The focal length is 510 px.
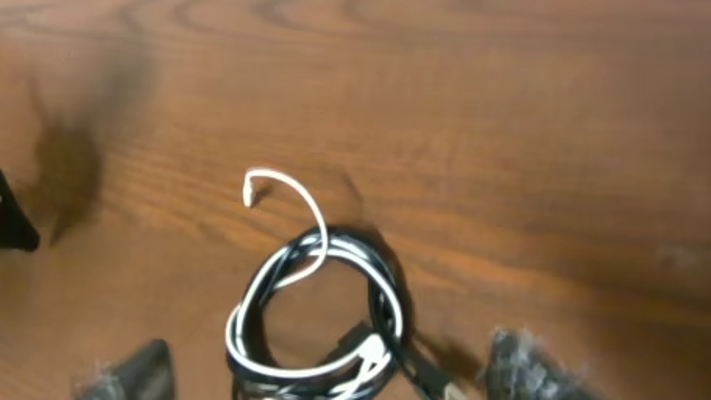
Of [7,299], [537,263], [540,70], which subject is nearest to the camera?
[537,263]

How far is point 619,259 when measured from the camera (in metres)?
0.294

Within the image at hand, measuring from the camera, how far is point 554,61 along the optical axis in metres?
0.368

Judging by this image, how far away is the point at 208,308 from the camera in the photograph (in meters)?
0.357

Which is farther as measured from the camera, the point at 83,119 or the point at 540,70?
the point at 83,119

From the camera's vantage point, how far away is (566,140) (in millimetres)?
337

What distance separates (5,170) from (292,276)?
37.1 centimetres

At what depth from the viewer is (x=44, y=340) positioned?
0.388 m

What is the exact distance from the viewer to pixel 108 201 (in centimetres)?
43.8

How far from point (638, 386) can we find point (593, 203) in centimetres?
10.5

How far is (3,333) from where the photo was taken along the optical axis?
40.2 cm

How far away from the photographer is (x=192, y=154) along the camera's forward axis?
17.02 inches

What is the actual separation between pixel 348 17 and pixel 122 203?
25.9 cm

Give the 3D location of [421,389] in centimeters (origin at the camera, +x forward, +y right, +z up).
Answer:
(27.5, 3.5, -10.3)

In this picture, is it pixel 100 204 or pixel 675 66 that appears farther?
pixel 100 204

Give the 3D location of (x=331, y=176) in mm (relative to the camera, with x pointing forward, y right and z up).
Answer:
(378, -19, 17)

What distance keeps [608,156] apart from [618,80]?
0.196 feet

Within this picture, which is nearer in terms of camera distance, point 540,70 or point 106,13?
point 540,70

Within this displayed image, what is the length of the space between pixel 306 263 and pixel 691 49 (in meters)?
0.289

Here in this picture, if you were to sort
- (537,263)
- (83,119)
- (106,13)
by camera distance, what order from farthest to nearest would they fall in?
(106,13), (83,119), (537,263)

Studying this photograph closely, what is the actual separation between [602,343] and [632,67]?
0.187 meters

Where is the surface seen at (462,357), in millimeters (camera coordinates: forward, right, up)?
(293, 61, -90)

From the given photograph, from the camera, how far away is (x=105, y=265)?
40.5cm
